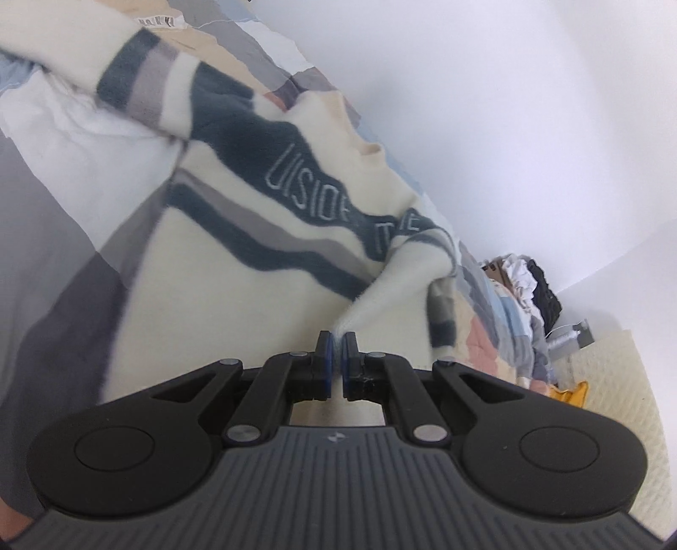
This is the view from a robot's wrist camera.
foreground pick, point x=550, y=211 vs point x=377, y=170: Point x=377, y=170
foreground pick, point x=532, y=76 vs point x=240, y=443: Point x=240, y=443
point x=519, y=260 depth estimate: 1309 millimeters
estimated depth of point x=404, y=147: 1200 millimeters
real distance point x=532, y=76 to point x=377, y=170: 953 millimeters
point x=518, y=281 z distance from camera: 1267 millimeters
